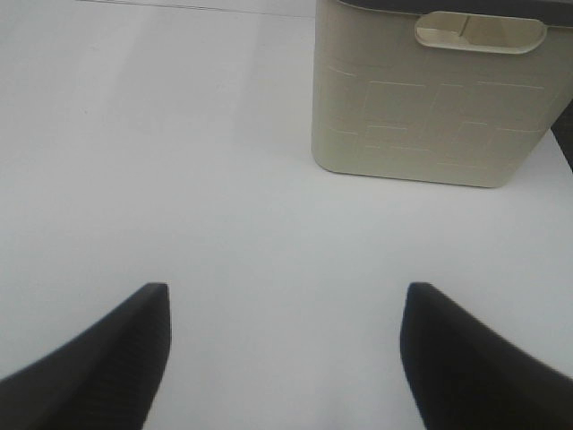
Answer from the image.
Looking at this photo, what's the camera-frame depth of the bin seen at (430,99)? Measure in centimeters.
37.5 centimeters
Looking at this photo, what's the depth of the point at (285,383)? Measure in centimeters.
34.8 centimeters
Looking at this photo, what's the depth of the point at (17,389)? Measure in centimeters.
7.1 centimeters
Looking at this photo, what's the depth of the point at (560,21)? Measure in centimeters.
30.0 centimeters
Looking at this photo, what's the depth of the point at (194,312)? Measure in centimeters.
38.0 centimeters
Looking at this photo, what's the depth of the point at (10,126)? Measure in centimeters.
49.8 centimeters
